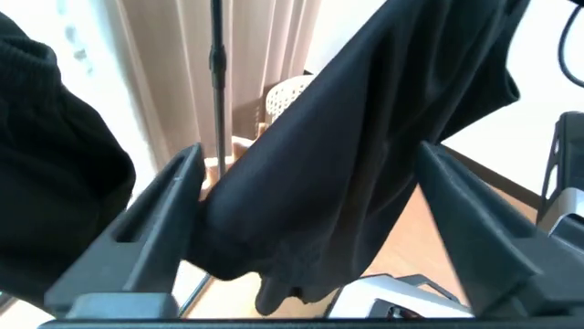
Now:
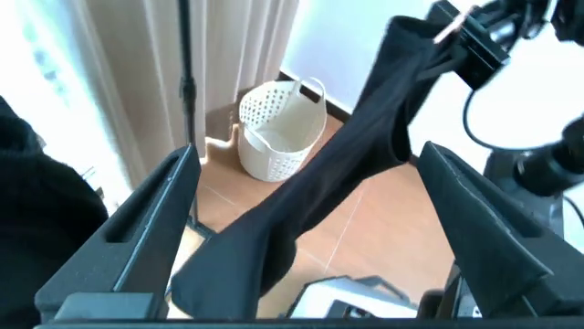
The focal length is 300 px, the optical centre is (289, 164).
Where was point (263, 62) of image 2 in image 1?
[288, 57]
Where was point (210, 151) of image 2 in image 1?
[236, 150]
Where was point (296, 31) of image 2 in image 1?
[320, 26]
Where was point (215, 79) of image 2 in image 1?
[242, 71]
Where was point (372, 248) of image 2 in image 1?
[411, 247]
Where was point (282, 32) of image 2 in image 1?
[306, 27]
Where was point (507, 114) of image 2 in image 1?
[557, 97]
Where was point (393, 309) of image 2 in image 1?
[439, 310]
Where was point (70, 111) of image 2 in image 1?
[100, 96]
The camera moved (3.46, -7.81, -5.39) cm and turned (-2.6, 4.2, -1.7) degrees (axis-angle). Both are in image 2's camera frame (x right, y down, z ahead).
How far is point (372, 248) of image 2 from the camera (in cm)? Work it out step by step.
Match in image 1: (411, 247)
Lens distortion: small
Without the rotation = (411, 247) rotated by (2.6, -4.2, 1.7) degrees = (383, 234)
Shift in y = 234 - 248 = -14 px
Pixels from centre = 234 - 164 = 70 px
Depth = (focal length · move down - pixels from centre · move ahead) / shift = (300 · (-7.81) - 70 · (-5.39)) / (-14) = (-2343 - (-377.3)) / (-14) = -1965.7 / (-14) = 140.4 cm
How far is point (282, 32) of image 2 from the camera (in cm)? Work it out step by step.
Match in image 1: (306, 27)
Lens distortion: small
Without the rotation = (306, 27) rotated by (2.6, -4.2, 1.7) degrees = (288, 11)
Shift in y = 11 - 32 = -21 px
Pixels from centre = 11 - 164 = -153 px
Depth = (focal length · move down - pixels from centre · move ahead) / shift = (300 · (-7.81) - (-153) · (-5.39)) / (-21) = (-2343 - 824.67) / (-21) = -3167.67 / (-21) = 150.8 cm
